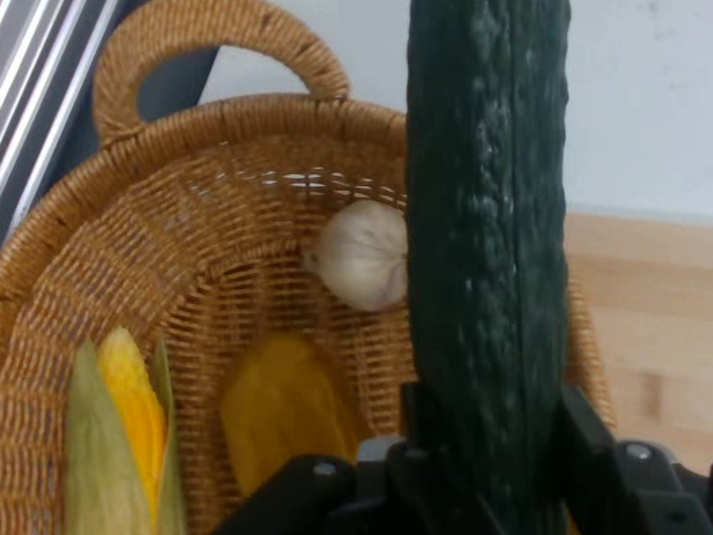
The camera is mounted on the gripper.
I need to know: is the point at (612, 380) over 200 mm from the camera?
Yes
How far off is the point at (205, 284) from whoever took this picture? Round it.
39 cm
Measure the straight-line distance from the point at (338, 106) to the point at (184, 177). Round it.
8 cm
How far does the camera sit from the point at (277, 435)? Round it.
32 cm
